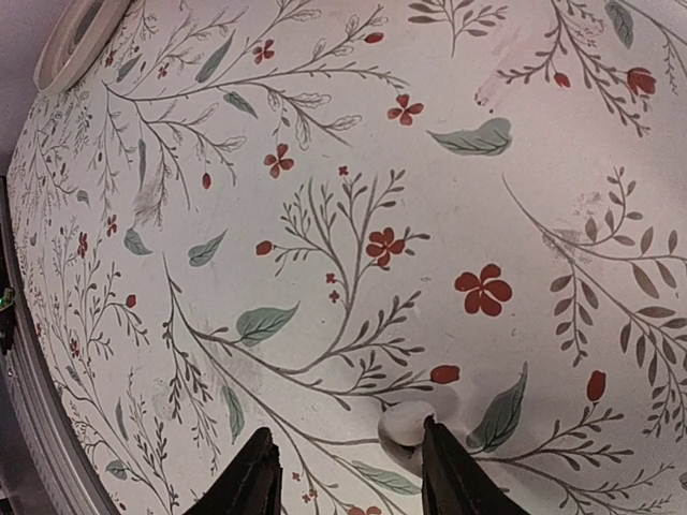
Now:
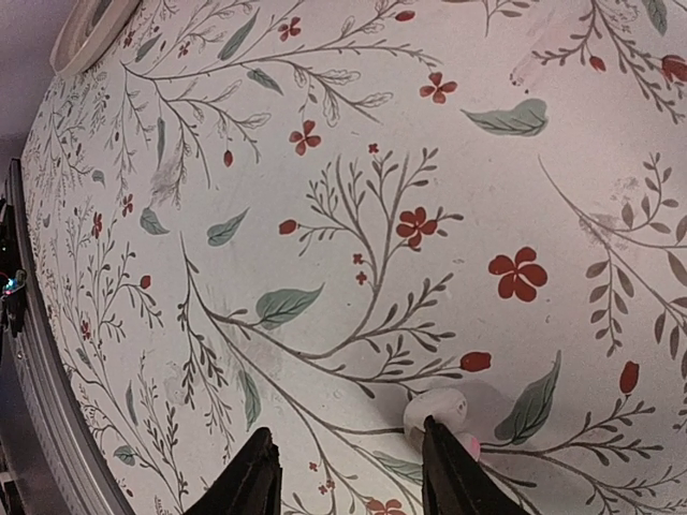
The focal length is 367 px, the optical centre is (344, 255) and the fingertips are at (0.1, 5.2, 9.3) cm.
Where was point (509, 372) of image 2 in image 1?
[477, 384]
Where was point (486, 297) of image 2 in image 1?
[453, 313]
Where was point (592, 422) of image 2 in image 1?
[560, 429]
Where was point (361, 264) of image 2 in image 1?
[333, 283]
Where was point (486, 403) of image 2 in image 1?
[456, 413]
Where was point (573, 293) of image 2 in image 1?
[538, 307]
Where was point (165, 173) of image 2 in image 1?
[147, 194]
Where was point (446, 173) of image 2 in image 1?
[412, 194]
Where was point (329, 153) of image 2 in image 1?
[301, 176]
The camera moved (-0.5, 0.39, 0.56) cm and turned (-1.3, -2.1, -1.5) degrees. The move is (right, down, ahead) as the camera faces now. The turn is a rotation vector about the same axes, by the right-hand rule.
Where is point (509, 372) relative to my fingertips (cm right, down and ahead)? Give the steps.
Match in image 1: (477, 384)
Lens distortion: too large to triangulate
Depth by eye: about 9.8 cm
Right of the camera: about 4.9 cm
Down from the camera: about 3.5 cm
Offset = (right, down, depth) - fingertips = (4.9, 3.5, 9.8) - (0.1, 5.2, 9.3) = (4.8, -1.7, 0.5) cm
Between the fingers? maybe
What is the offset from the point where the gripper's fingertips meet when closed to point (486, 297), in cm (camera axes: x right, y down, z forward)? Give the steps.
Match in image 1: (453, 313)
Lens distortion: too large to triangulate
Depth by eye: about 10.4 cm
Right of the camera: about 4.3 cm
Down from the camera: about 1.3 cm
Offset = (right, down, depth) - fingertips = (4.3, 1.3, 10.4) - (0.1, 5.2, 9.3) = (4.2, -3.9, 1.1) cm
Between the fingers? no
